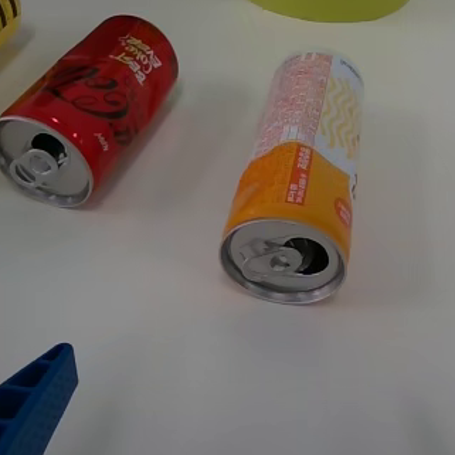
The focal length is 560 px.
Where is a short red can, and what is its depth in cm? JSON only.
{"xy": [61, 139], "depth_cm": 24.2}
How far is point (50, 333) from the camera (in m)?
0.224
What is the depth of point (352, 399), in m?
0.216
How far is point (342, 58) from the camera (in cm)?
29.4
